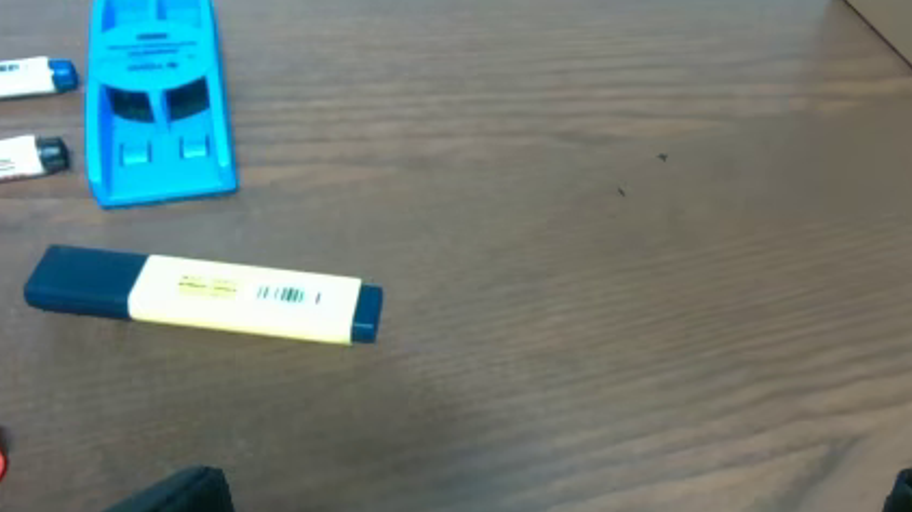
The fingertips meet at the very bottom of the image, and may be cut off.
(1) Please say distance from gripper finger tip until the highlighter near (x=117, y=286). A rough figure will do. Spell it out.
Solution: twenty centimetres
